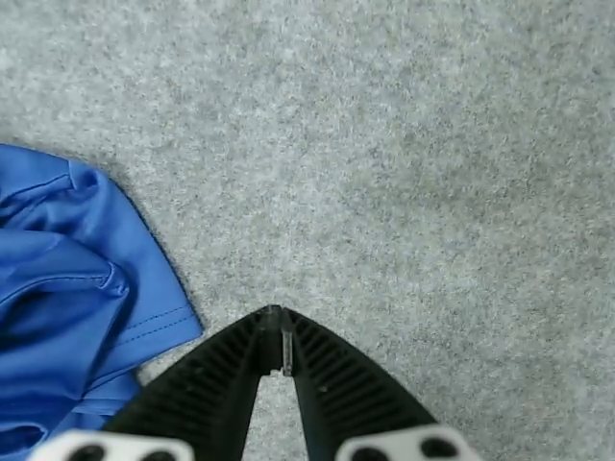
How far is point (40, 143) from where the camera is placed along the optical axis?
187mm

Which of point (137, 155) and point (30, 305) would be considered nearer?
point (30, 305)

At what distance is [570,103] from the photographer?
19.5 centimetres

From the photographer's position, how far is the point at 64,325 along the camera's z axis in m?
0.168

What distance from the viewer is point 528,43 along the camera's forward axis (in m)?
0.189

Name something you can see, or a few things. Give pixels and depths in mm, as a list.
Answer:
- blue shirt (67, 289): 166 mm

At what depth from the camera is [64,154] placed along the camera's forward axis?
0.189 meters

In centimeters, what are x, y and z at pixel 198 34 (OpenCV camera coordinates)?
(-4.2, -8.2, 18.7)

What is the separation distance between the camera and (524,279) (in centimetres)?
21.3

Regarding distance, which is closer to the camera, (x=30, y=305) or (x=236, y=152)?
(x=30, y=305)

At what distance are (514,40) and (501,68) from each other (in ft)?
0.040

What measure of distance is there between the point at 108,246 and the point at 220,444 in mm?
121

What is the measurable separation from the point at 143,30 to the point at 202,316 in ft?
0.432

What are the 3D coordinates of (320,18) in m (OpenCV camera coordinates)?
(0.010, -0.087, 0.185)

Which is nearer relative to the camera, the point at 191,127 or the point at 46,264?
the point at 46,264

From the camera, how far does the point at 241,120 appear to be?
19.6 cm

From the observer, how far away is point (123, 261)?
17.9cm

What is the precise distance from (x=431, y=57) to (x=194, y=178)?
0.385 feet
